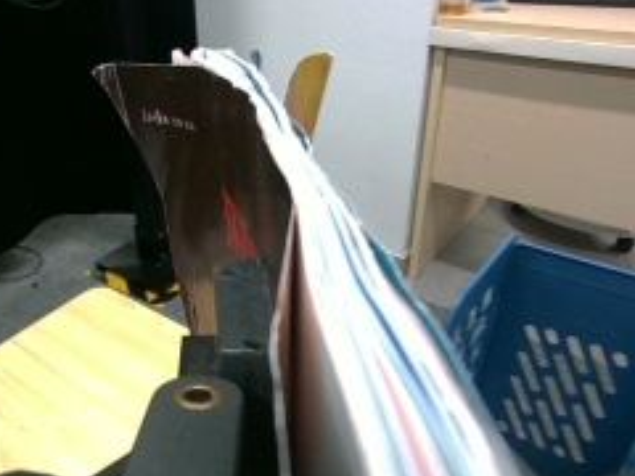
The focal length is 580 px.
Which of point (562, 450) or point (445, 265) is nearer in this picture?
point (562, 450)

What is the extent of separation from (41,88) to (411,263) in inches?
45.81

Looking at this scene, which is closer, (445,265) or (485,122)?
(485,122)

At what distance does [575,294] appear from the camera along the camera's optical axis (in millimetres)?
311

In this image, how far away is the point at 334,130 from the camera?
1.653 meters

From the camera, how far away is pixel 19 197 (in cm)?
160.7

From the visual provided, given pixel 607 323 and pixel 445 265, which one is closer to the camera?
pixel 607 323

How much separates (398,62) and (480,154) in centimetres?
30.1

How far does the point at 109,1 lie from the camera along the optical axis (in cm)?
140.4

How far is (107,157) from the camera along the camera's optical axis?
170.4cm

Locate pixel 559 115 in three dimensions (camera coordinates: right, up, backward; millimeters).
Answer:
(510, 262, -1347)

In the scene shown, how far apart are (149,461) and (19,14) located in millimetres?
1628

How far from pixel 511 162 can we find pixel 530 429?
1.178m

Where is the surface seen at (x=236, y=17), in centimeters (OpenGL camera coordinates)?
(-23.4, 62.9, -165.1)

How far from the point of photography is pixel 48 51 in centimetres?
149.2

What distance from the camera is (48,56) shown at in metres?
1.499

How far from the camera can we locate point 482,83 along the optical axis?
1.403 meters

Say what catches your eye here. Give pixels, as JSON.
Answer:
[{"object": "book", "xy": [326, 347]}]
